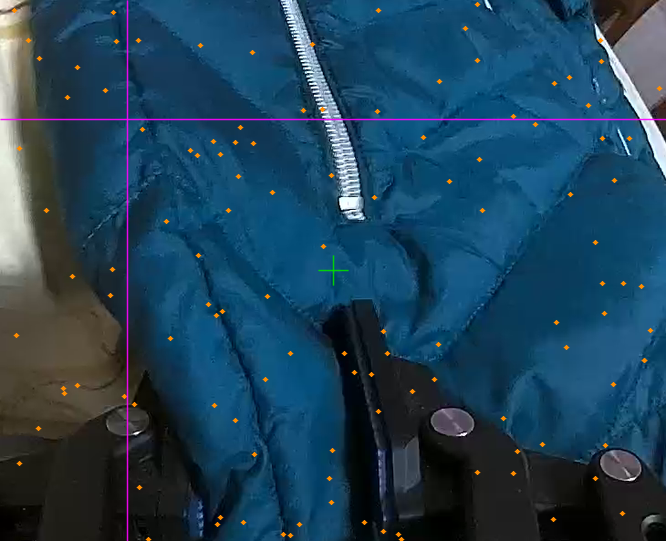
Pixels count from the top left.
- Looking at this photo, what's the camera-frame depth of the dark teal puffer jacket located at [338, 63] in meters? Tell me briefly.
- Approximately 0.168 metres.
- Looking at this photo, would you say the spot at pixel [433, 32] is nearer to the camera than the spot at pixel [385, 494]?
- No
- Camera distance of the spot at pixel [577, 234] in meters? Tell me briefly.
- About 0.175 metres.
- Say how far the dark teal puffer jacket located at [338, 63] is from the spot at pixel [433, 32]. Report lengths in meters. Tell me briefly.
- My estimate is 0.068 metres.
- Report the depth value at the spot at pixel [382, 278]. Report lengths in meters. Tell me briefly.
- It's 0.135 metres away.
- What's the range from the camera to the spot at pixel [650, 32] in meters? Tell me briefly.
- About 1.549 metres from the camera.
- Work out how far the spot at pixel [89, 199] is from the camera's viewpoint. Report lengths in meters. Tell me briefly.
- Depth: 0.095 metres.
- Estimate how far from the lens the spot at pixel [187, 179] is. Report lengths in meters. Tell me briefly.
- It's 0.104 metres away.
